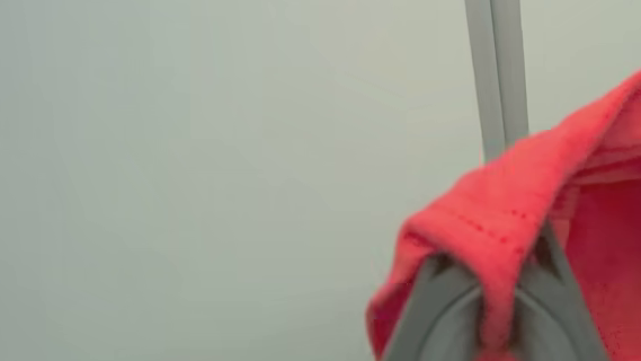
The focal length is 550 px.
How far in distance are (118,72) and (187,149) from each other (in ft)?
0.23

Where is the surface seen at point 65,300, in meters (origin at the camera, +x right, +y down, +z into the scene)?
(-0.183, 0.089, 0.470)

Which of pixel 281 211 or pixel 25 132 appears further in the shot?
pixel 281 211

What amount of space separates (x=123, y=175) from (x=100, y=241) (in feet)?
0.18

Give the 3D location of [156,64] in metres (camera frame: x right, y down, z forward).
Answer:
(-0.106, -0.078, 0.409)

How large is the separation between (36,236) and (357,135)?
233 mm

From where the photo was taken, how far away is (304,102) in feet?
1.43

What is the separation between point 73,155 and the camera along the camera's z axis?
42.4 centimetres

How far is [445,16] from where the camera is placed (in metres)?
0.42

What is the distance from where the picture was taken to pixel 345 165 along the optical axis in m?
0.47

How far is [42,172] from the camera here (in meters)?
0.42

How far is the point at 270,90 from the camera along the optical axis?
0.43 metres

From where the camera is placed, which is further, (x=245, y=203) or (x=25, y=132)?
(x=245, y=203)

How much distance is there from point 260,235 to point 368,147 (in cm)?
11.3

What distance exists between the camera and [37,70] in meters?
0.40

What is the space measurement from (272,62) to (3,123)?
0.17m

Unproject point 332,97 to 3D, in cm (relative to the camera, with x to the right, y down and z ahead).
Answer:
(1.0, -6.4, 43.8)

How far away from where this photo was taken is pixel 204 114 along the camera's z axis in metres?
0.43

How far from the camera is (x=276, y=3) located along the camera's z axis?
40.2 centimetres

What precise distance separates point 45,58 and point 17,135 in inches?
2.16
